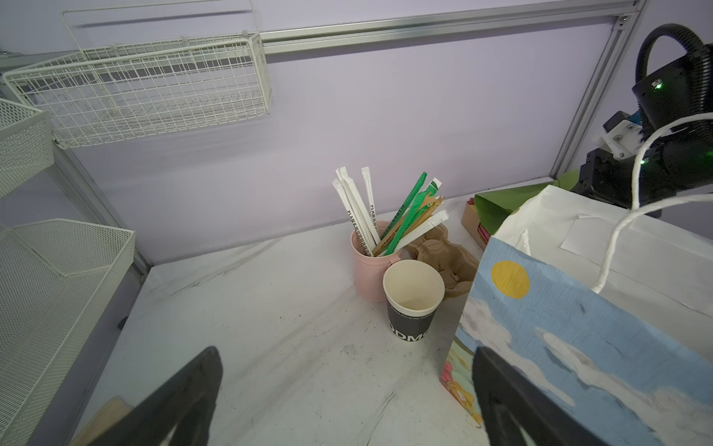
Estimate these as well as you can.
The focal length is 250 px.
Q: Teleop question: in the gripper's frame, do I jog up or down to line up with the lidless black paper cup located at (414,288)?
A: Down.
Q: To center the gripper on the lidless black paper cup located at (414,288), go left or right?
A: Right.
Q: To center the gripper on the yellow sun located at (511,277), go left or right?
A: Right.
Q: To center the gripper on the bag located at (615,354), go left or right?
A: Right.
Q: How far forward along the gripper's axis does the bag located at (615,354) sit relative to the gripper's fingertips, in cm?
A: Roughly 4.4 centimetres.
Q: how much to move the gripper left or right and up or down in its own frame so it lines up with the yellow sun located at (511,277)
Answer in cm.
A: Right 13.4 centimetres and down 4.5 centimetres.
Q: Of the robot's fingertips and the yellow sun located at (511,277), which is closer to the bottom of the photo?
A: The robot's fingertips.
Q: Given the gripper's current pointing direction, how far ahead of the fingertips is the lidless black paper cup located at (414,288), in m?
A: Roughly 0.268 metres.
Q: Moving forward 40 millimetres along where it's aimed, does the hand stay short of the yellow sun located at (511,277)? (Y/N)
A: Y.
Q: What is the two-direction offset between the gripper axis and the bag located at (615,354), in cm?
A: Right 17.1 centimetres and down 5.6 centimetres.
